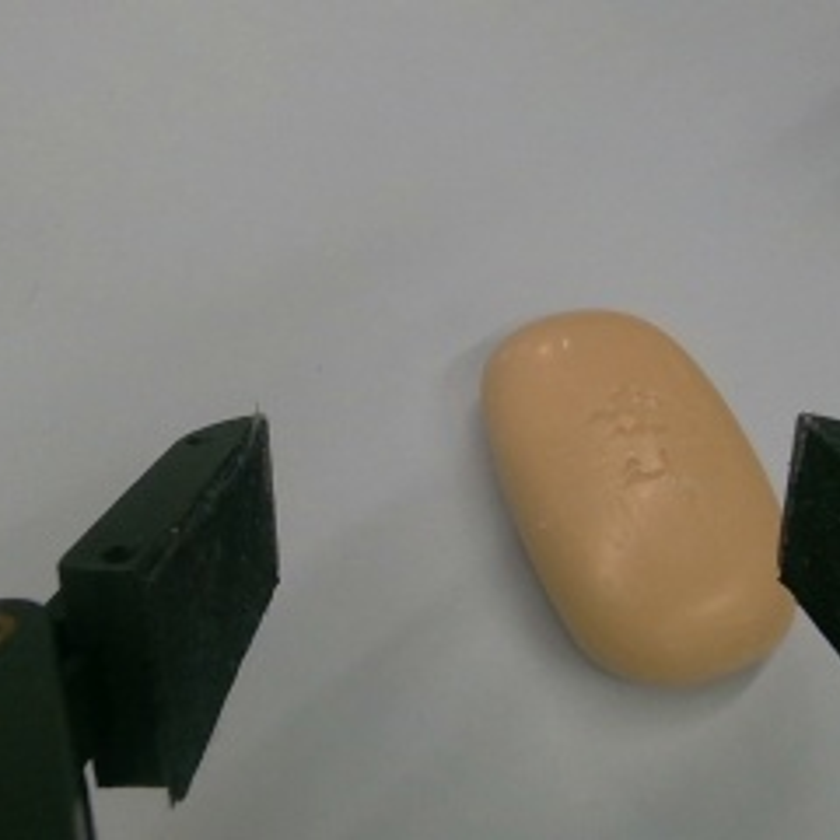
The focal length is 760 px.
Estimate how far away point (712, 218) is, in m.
0.240
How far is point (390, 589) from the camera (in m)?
0.167
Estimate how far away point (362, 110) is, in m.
0.254
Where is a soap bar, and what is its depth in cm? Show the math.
Pixel: (635, 491)
Edges: (558, 317), (718, 678)
Span in the image = √((718 - 558)² + (678 - 317)²) = 395 px
Real span ≈ 8.7 cm
Depth = focal length × real span / span in the image = 760 × 8.7 / 395 = 16.7 cm
